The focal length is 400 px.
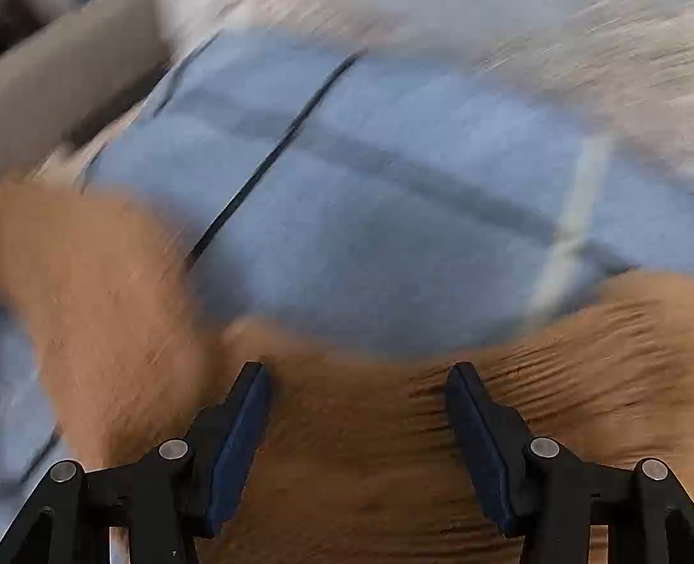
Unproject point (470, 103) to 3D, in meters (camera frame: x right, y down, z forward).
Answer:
(0.078, -0.114, 0.225)

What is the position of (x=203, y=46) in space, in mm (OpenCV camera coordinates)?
(-137, -220, 306)

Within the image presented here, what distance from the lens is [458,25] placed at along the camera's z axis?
197 mm

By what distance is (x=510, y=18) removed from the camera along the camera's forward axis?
17.3 centimetres

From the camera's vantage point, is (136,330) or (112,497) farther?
(136,330)

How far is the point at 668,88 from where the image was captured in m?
0.131

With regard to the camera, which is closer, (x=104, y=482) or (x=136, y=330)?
(x=104, y=482)

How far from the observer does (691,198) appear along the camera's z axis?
0.514 feet

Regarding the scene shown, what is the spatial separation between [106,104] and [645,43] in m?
0.520

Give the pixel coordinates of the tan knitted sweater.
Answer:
[378, 490]

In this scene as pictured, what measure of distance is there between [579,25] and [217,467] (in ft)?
0.781

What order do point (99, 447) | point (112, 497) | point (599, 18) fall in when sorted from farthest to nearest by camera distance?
point (599, 18), point (99, 447), point (112, 497)

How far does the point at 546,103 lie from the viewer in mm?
195

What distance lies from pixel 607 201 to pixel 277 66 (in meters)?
0.251

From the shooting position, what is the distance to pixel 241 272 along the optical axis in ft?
0.703

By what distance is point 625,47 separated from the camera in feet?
0.443

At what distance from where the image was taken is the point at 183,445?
73 millimetres

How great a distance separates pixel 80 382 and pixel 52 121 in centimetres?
39.9

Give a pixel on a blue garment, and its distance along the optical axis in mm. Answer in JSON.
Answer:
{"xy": [390, 215], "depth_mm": 208}
